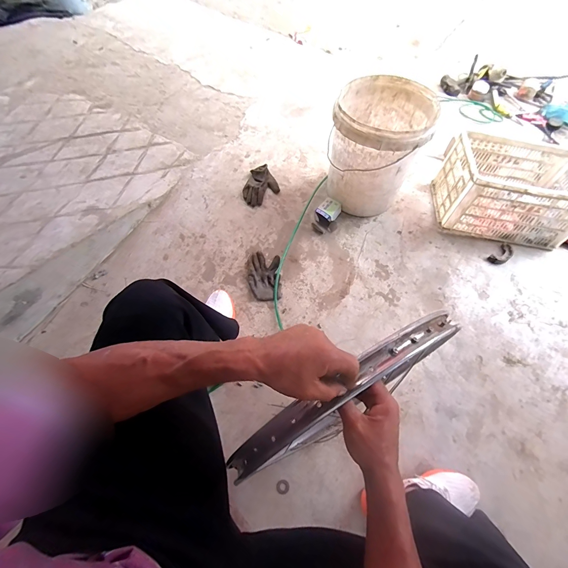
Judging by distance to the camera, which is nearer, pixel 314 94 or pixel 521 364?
pixel 521 364

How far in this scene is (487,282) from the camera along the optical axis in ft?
3.359

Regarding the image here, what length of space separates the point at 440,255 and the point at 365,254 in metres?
0.259

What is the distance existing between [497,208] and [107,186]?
1.385m

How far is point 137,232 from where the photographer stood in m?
1.123

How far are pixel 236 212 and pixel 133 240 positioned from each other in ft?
1.257

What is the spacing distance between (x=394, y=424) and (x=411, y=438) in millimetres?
540

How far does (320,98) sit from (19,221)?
1.447 metres

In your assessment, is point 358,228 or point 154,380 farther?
point 358,228

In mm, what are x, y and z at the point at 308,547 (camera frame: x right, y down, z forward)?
(35, 383, 448)

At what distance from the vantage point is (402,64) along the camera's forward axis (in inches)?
74.92

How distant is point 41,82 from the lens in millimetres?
1513

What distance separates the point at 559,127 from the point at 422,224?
1.204 m

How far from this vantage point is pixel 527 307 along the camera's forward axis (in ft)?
3.224

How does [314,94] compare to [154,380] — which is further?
[314,94]

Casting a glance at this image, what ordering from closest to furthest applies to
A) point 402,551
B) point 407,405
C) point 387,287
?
point 402,551 < point 407,405 < point 387,287

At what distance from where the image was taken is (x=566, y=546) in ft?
2.330

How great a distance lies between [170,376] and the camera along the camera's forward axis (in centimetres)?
35.2

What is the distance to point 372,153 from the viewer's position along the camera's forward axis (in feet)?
3.035

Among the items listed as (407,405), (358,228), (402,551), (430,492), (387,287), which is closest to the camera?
(402,551)

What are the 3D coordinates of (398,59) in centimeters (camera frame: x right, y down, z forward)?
(71.6, -139.9, 192.3)

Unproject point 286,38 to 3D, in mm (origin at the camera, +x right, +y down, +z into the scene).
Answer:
(18, -1616, 2025)

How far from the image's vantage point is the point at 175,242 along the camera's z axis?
1.107 meters
